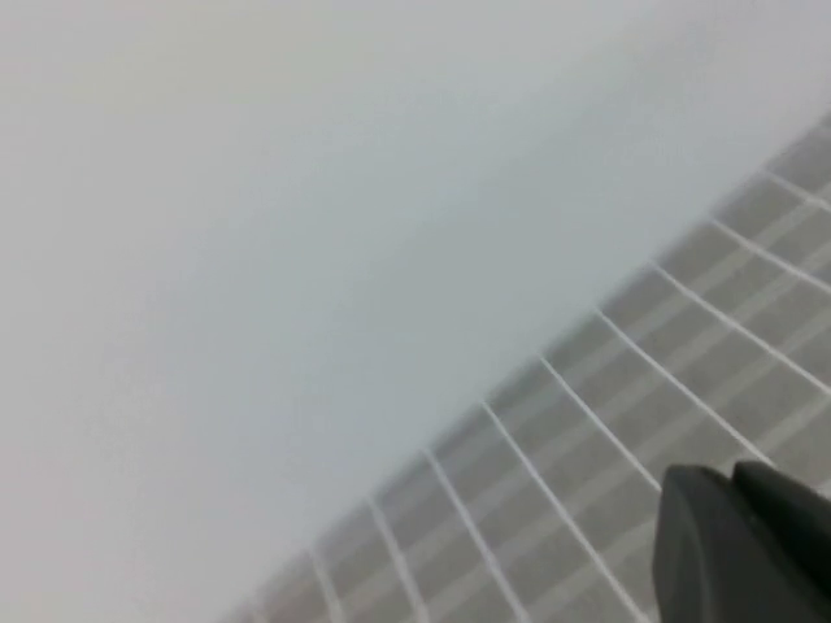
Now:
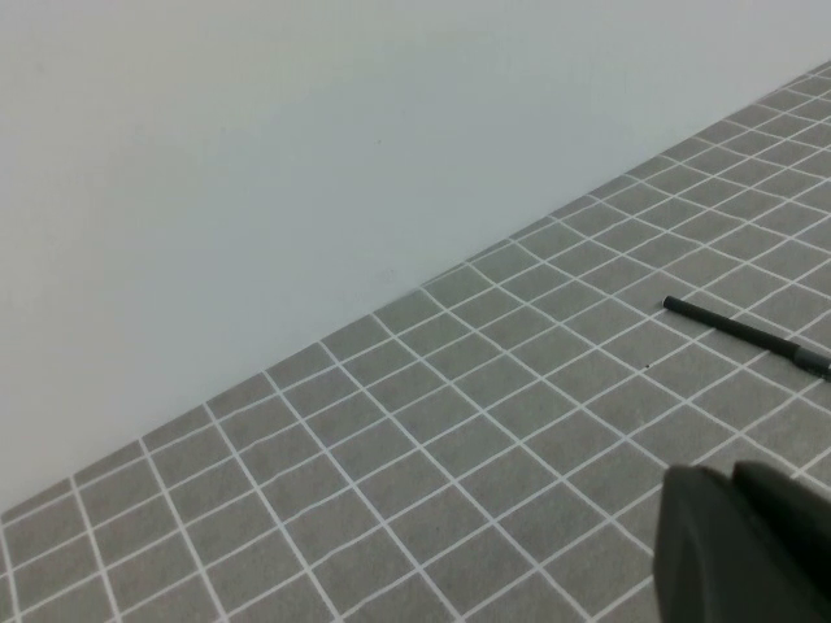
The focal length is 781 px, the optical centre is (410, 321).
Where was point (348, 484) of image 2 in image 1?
hidden
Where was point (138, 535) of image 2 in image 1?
[440, 559]
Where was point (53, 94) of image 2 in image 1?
[266, 116]
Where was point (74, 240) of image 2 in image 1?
[321, 262]
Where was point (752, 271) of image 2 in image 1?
out of view
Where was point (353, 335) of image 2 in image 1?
[641, 296]
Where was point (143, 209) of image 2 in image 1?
[382, 213]
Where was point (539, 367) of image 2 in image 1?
out of view
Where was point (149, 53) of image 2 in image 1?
[354, 40]
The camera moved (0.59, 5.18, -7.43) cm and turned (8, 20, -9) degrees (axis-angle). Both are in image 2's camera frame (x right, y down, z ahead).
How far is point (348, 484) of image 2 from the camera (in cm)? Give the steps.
Same point in image 1: hidden, so can't triangulate
Estimated depth ~ 44.8 cm
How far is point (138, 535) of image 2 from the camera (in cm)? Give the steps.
Same point in image 1: (440, 559)
Lens distortion: small
With the camera's turn undone = (440, 559) rotated by (-8, -20, 9) degrees = (101, 683)
Parallax in y = 683 - 535 = 148 px
Pixels from centre = 683 - 321 = 362 px
Depth = (focal length * move down - pixels from centre * move ahead) / parallax = (781 * 5.18 - 362 * (-7.43)) / 148 = (4045.58 - (-2689.66)) / 148 = 6735.24 / 148 = 45.5 cm
